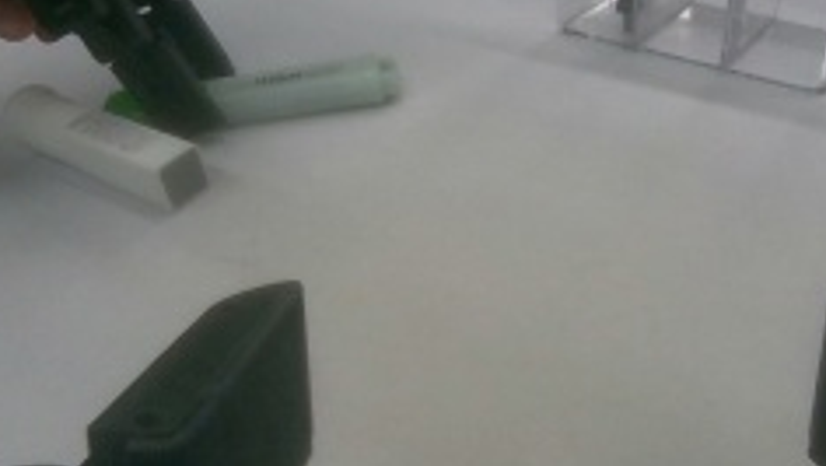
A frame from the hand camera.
- Looking at the eraser at (131,155), how wide is it in millimetres?
= 23
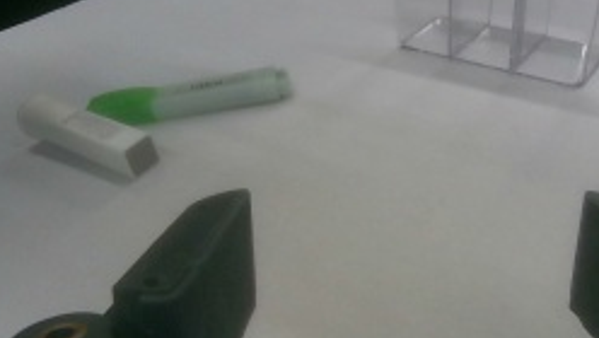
- Looking at the white eraser, how wide is it in millimetres?
= 23
